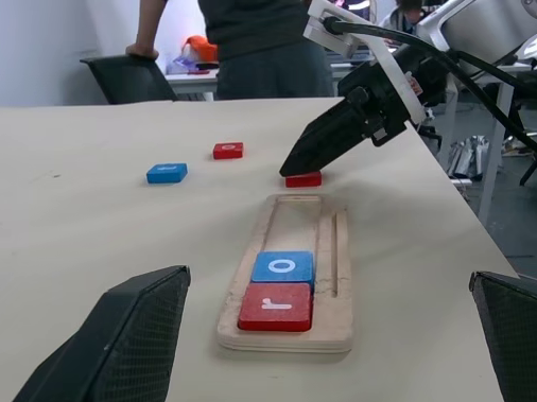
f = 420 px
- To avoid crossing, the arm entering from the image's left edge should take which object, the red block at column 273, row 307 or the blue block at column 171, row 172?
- the blue block
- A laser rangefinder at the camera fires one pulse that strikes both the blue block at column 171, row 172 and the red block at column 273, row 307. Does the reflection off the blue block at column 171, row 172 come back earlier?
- no
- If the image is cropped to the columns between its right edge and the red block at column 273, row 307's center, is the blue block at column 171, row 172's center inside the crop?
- no
